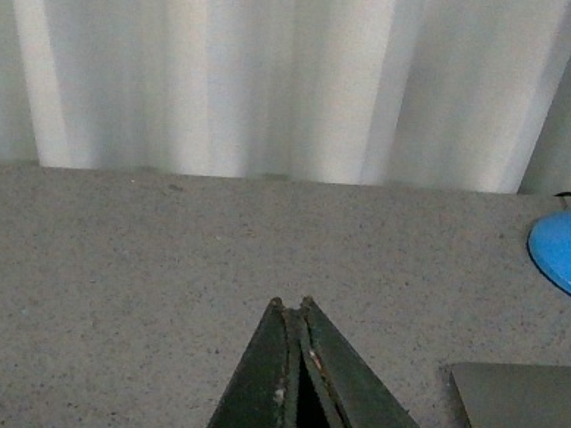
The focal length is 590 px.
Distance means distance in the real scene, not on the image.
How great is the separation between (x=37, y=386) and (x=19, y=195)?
0.24 meters

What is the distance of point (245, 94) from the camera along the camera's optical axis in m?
0.55

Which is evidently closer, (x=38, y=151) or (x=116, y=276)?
(x=116, y=276)

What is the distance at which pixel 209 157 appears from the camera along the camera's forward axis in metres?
0.59

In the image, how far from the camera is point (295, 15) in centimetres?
52.6

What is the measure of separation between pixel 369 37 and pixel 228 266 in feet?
0.78

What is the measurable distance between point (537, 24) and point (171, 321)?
1.334 ft

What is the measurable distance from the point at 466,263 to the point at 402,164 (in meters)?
0.13

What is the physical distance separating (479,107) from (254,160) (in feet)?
0.75

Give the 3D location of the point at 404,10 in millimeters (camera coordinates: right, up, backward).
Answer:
(102, 176, -511)

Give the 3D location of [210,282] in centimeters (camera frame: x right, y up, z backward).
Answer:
(-6.1, -5.5, -47.1)

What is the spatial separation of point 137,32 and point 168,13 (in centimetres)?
4.0

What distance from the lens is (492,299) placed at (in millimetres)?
496

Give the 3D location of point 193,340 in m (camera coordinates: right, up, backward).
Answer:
(-0.066, -0.090, -0.416)

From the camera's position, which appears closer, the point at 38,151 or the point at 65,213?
the point at 65,213

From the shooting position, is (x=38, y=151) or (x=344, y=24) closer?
(x=344, y=24)

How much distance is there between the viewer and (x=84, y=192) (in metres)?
0.55

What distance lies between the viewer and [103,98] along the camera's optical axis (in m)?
0.56

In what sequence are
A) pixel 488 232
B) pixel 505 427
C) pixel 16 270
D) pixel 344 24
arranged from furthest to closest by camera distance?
pixel 488 232 > pixel 344 24 > pixel 16 270 > pixel 505 427

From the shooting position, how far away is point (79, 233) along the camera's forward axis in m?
0.50

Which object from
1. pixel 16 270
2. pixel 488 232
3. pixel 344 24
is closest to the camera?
pixel 16 270

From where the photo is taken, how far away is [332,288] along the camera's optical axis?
0.48m

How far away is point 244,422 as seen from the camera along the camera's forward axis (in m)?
0.07
